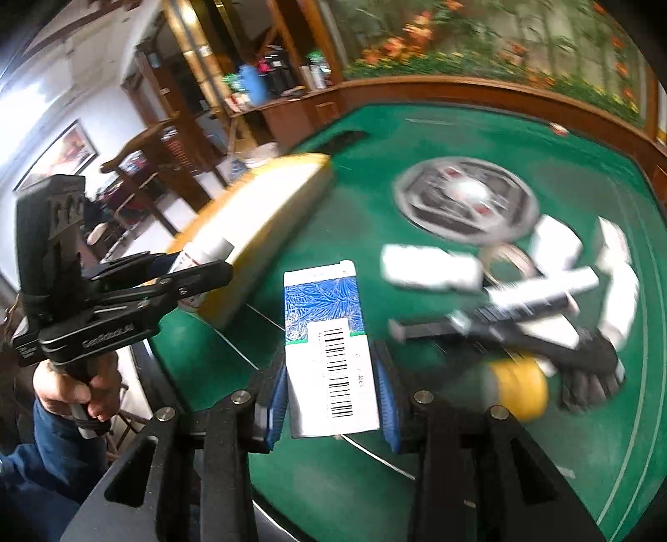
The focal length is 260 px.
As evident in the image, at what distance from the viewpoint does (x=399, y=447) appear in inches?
2.47

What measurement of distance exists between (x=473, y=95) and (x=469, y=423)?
4.404ft

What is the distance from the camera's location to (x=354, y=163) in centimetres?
40.8

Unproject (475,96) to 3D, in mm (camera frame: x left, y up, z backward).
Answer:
(-664, 865, -828)

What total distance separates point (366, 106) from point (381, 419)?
0.814 meters

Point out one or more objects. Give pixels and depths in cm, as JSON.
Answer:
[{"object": "bottle", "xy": [204, 254], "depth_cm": 16.2}, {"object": "tray", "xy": [275, 217], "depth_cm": 28.7}, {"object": "box", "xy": [329, 346], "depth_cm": 10.3}]

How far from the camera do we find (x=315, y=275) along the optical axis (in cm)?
11.9

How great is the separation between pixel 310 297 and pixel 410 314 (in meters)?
0.124

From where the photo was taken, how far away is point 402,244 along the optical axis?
0.262m

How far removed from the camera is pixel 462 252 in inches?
9.19

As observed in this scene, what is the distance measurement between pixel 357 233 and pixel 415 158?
0.195 meters

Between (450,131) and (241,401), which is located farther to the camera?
(450,131)

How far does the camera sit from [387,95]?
1.107 metres

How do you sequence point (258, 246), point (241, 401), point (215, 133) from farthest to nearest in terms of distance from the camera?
point (215, 133), point (258, 246), point (241, 401)

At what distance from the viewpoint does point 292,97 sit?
1285mm

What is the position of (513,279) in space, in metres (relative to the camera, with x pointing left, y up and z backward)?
(-0.168, 0.001, -0.196)

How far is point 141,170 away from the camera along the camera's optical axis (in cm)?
260.6
